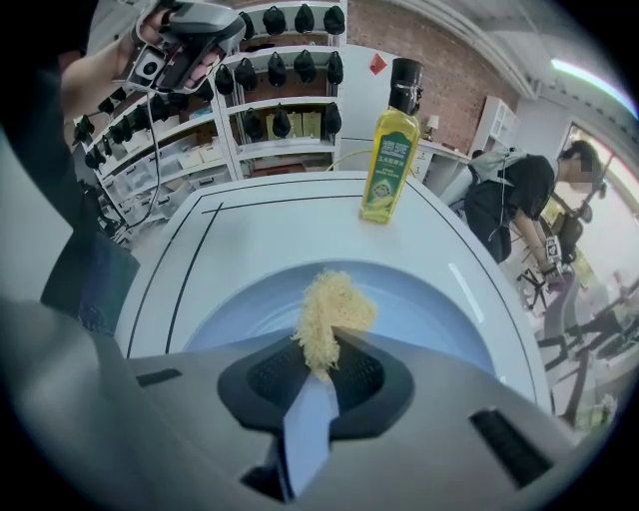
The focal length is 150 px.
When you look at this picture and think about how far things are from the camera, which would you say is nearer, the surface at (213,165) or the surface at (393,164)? The surface at (393,164)
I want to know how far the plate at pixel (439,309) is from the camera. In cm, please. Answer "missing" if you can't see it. About 10.7 cm
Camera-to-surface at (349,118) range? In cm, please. About 105.7 cm
